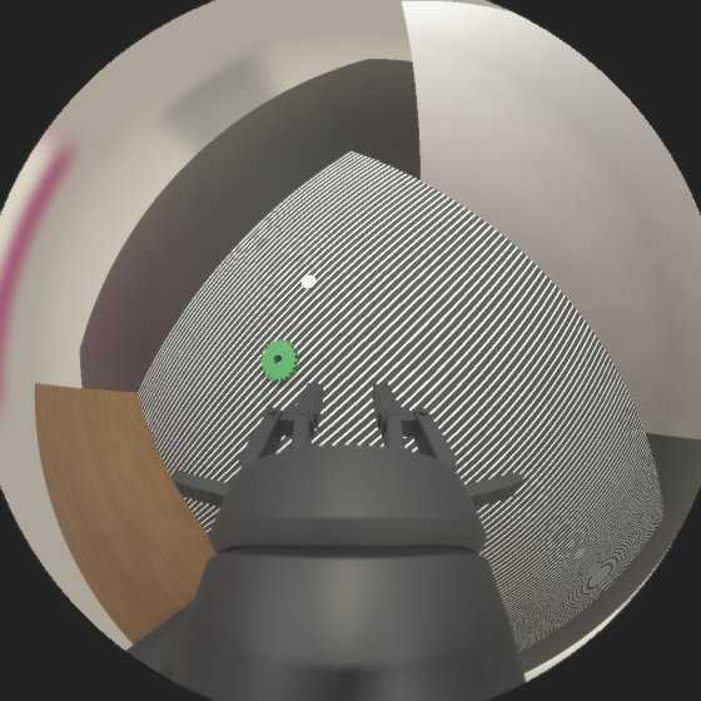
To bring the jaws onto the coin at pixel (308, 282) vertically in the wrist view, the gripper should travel 5.6 centimetres up.
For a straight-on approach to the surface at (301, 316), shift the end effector 6.6 centimetres to the left and 0.9 centimetres up.
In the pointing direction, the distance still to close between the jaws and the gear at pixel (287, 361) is 15.5 centimetres.
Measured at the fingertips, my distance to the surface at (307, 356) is 17.6 centimetres.
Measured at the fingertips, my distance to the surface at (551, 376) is 28.0 centimetres.
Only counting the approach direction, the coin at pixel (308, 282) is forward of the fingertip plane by 21.3 centimetres.
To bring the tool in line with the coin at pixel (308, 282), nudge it left.
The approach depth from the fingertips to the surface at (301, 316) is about 19.3 centimetres.
